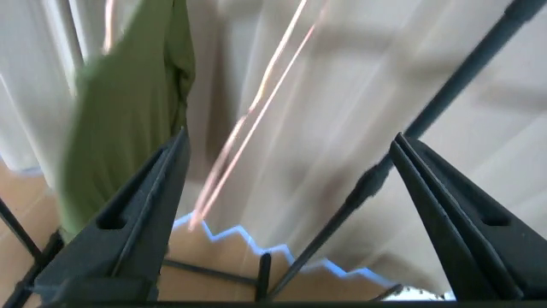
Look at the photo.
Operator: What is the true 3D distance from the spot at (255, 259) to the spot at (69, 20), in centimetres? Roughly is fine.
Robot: About 93 cm
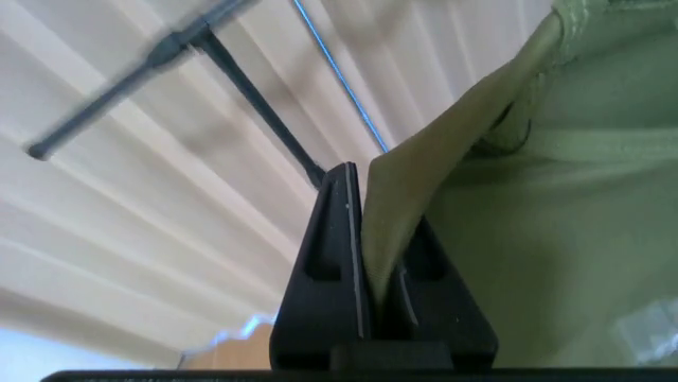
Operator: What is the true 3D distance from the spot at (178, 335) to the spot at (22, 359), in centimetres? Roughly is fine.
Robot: About 50 cm
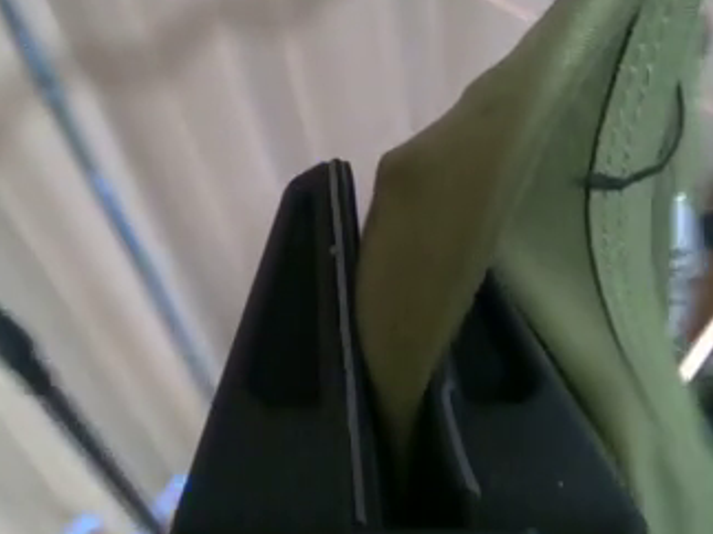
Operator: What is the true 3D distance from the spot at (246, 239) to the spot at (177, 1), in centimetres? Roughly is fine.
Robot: About 38 cm
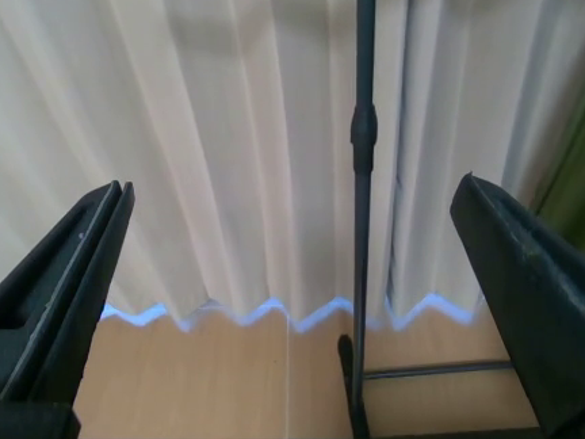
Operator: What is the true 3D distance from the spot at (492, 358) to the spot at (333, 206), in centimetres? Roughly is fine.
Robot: About 59 cm
